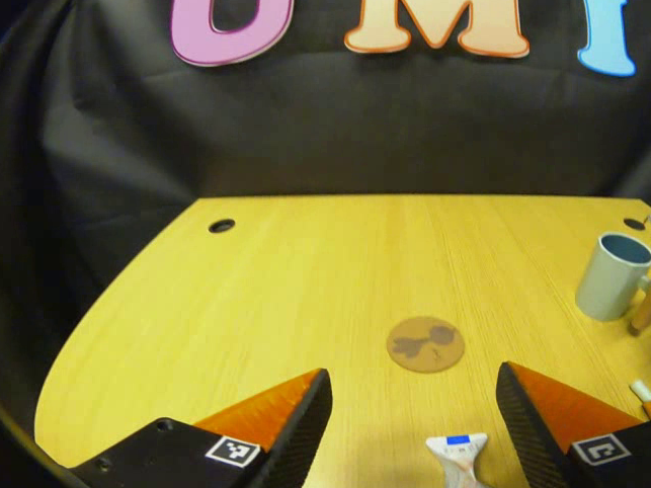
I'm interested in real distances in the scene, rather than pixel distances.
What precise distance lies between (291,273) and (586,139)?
0.64 metres

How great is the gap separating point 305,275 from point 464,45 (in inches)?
19.91

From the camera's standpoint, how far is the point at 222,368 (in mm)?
308

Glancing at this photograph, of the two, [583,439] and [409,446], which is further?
[409,446]

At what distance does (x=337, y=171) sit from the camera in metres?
0.63

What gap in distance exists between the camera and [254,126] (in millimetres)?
587

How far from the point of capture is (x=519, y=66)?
422mm

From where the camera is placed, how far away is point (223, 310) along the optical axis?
0.39 metres

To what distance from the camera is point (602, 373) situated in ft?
0.69

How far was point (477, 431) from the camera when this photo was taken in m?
0.21

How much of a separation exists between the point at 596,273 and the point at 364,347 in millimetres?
277

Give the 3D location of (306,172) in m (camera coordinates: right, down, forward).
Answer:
(-0.043, -0.160, 0.638)

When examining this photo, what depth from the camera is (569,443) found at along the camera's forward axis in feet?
0.19

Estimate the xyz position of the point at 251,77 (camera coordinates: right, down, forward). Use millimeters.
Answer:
(-160, -341, 523)

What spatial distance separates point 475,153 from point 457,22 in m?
0.29

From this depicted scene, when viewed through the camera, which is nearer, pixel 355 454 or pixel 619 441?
pixel 619 441

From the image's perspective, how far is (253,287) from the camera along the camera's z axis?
428 mm

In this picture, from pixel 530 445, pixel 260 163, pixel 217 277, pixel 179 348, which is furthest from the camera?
pixel 260 163

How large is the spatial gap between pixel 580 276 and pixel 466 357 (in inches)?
9.41

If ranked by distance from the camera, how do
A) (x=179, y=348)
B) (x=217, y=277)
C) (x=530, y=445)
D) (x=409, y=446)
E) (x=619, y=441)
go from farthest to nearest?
1. (x=217, y=277)
2. (x=179, y=348)
3. (x=409, y=446)
4. (x=530, y=445)
5. (x=619, y=441)

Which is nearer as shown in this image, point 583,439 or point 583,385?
point 583,439

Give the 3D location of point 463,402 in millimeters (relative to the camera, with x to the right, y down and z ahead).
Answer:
(112, 163, 238)

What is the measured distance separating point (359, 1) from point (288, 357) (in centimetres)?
60.7
